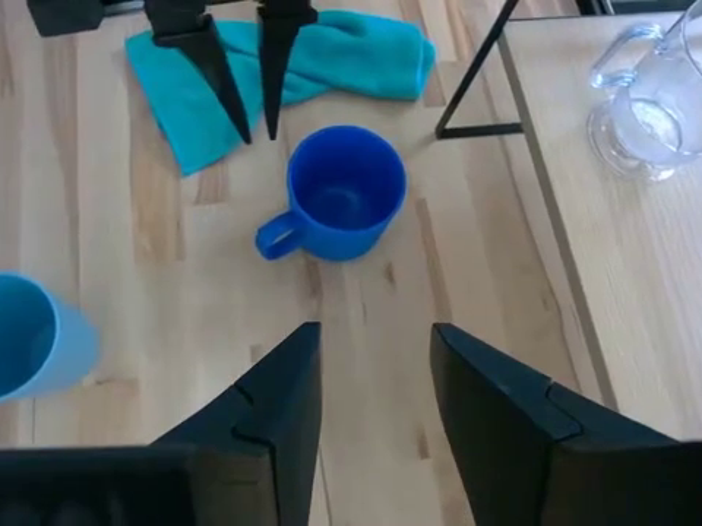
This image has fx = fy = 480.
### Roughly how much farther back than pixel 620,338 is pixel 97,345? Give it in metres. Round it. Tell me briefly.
Roughly 0.09 m farther from the camera.

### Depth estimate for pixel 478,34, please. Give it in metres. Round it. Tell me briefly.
0.51 m from the camera.

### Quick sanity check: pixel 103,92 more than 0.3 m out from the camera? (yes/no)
yes

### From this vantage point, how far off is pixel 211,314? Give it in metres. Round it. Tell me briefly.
0.39 m from the camera.

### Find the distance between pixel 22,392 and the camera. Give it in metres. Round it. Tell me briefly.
0.27 m.

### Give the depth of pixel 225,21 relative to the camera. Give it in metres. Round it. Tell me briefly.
0.45 m or so.

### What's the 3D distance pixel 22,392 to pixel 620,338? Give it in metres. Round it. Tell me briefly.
Straight line: 0.34 m.

